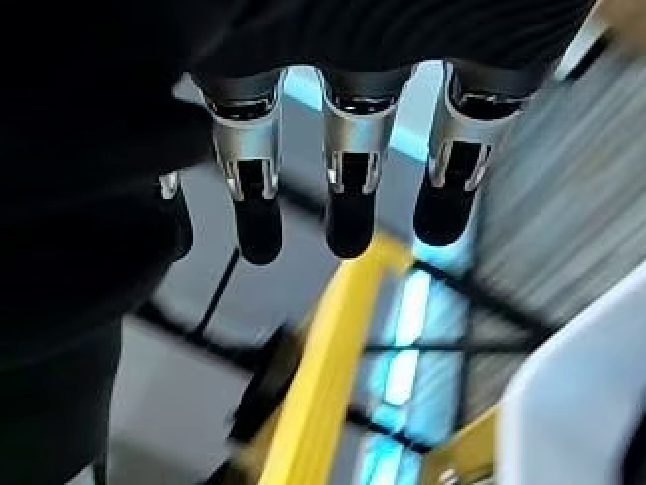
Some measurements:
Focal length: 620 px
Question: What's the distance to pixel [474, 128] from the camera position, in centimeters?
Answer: about 14.1 cm

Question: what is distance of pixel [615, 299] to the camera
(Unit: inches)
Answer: about 17.0 in

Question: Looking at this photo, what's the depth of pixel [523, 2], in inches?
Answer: about 3.4 in

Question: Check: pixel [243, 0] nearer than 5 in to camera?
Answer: yes

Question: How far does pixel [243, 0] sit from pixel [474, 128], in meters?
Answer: about 0.085 m

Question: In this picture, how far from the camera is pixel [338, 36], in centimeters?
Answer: about 8.9 cm

